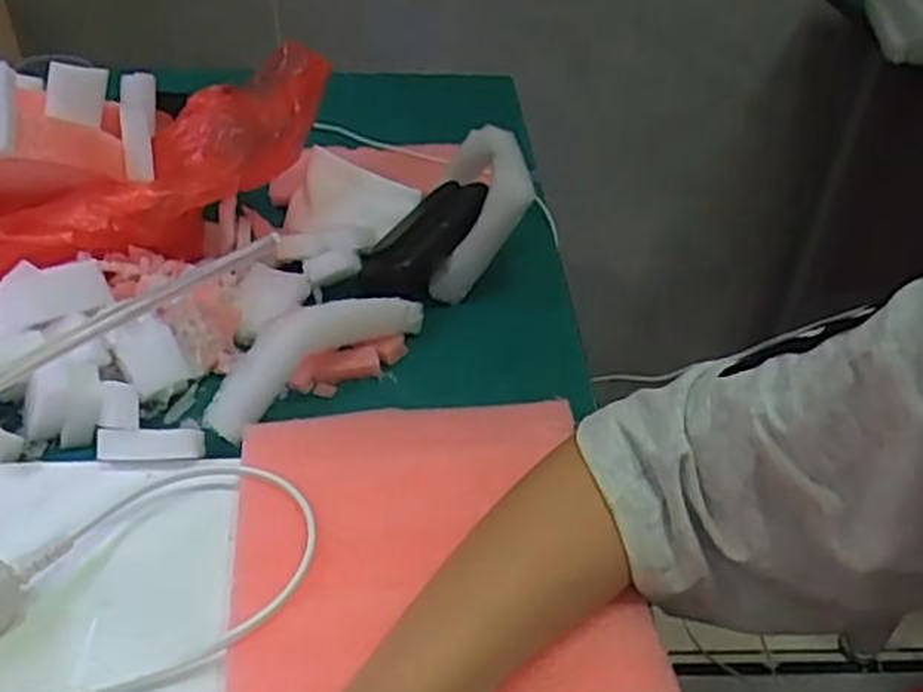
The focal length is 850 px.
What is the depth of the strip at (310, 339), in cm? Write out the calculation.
Opposite edges: (204, 424), (408, 300)
True size: about 13.3 cm
Size in pixels = sqrt((408 - 204)^2 + (424 - 300)^2) = 239 px
Depth = focal length * true size / size in pixels = 850 * 13.3 / 239 = 47.3 cm
